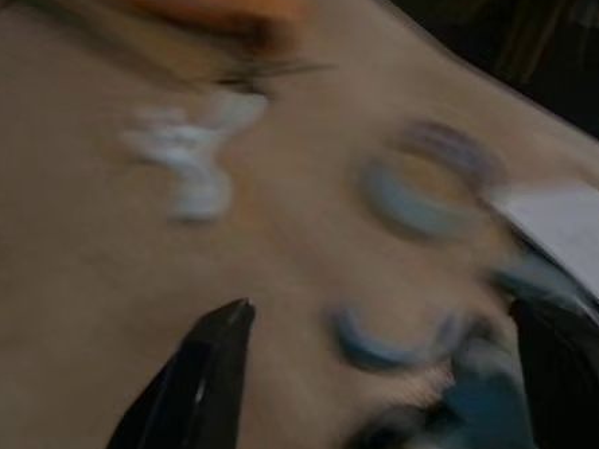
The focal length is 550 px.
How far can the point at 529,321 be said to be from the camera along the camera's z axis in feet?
0.320

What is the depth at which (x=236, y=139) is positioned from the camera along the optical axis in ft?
1.127

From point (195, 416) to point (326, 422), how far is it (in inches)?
6.26

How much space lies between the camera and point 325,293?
27.1cm

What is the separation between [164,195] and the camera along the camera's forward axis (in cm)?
29.0

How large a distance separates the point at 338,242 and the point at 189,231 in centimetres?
8.1

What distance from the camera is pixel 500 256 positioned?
326mm

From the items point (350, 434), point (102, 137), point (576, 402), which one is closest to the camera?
point (576, 402)

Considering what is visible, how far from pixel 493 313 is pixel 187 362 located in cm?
24.4

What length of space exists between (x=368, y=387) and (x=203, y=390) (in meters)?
0.172

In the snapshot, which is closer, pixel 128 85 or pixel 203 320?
pixel 203 320

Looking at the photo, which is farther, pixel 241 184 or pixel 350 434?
pixel 241 184

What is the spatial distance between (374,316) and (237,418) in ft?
0.592

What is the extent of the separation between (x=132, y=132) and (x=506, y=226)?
24.0 cm

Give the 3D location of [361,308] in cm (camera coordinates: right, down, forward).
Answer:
(3.2, 4.3, 27.0)

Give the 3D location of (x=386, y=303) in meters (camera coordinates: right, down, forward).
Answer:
(0.046, 0.041, 0.277)

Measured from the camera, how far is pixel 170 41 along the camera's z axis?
0.377 m

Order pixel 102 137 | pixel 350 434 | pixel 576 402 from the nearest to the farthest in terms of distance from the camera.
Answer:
pixel 576 402, pixel 350 434, pixel 102 137

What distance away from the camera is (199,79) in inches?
14.84

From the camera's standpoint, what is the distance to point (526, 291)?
0.305 m

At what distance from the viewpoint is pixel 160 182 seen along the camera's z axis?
29.6 cm

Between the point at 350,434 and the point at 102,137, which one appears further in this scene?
the point at 102,137

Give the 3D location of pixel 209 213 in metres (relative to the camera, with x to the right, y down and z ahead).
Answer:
(-0.047, -0.006, 0.289)
